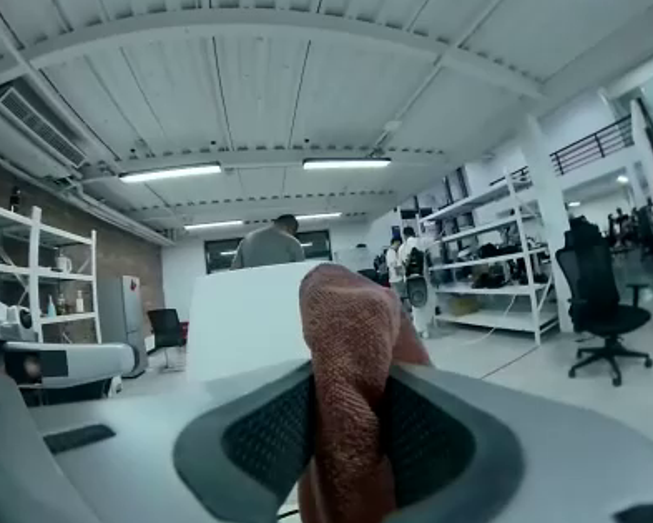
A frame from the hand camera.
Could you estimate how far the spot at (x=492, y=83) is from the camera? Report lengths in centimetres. 196.9
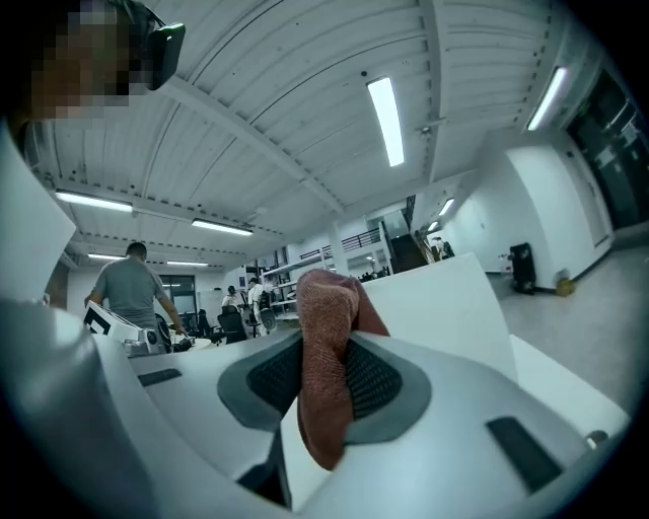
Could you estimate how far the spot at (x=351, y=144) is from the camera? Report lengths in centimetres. 181.7
